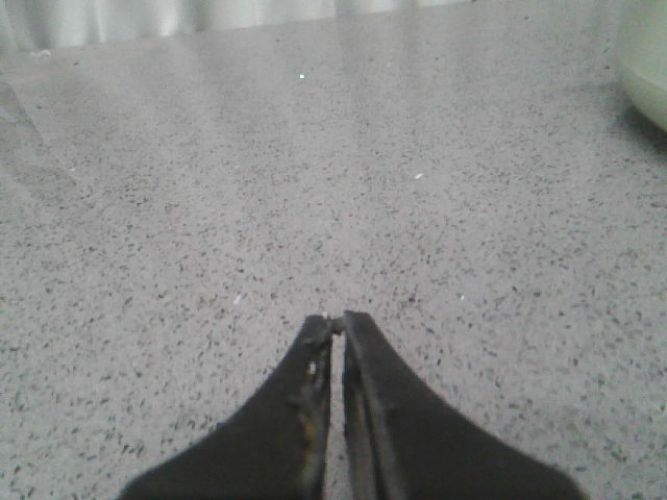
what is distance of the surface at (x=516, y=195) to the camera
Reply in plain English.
Judging by eye, the surface at (x=516, y=195) is 247 millimeters from the camera.
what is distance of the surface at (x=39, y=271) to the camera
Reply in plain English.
Judging by eye, the surface at (x=39, y=271) is 244 millimeters from the camera.
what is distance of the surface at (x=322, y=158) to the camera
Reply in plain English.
Judging by eye, the surface at (x=322, y=158) is 305 millimeters from the camera.
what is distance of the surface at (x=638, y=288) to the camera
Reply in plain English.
Judging by eye, the surface at (x=638, y=288) is 188 millimeters from the camera.
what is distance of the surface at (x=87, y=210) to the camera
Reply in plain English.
Judging by eye, the surface at (x=87, y=210) is 287 millimeters from the camera.
